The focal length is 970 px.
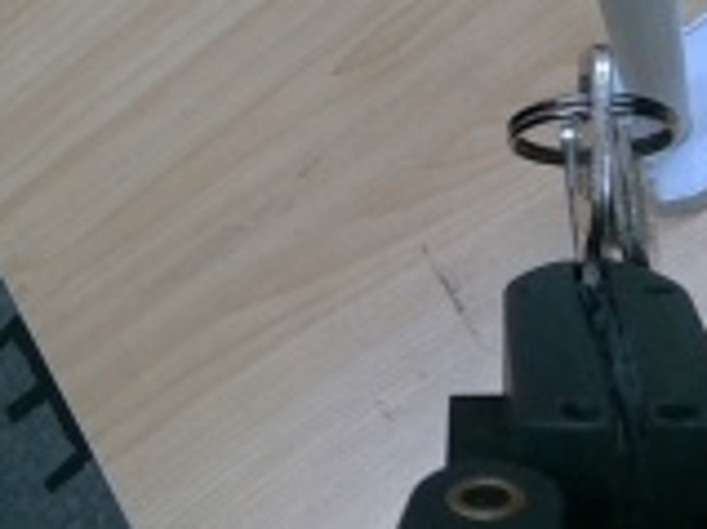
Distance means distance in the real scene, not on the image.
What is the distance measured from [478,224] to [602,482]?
0.892 feet

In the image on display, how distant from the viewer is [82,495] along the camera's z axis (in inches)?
43.35

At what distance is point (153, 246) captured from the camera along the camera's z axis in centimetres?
39.5

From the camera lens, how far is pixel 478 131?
35.4 centimetres

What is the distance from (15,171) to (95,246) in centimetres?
5.4

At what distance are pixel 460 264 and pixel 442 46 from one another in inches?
3.36

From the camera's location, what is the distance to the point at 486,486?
0.074 meters

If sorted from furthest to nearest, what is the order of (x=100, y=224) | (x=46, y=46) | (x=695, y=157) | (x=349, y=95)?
(x=46, y=46) → (x=100, y=224) → (x=349, y=95) → (x=695, y=157)

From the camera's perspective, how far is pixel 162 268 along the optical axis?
0.391m

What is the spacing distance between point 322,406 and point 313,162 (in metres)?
0.093

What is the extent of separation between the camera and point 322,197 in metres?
0.372

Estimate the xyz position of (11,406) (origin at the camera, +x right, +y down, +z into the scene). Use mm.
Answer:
(-380, 161, 1147)

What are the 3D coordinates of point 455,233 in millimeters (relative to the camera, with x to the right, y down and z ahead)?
(38, -11, 349)

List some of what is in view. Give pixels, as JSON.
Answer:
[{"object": "keys", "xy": [606, 188]}]

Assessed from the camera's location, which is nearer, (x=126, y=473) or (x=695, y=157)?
(x=695, y=157)

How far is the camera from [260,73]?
15.51 inches

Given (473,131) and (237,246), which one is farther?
(237,246)

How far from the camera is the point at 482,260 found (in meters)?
0.344
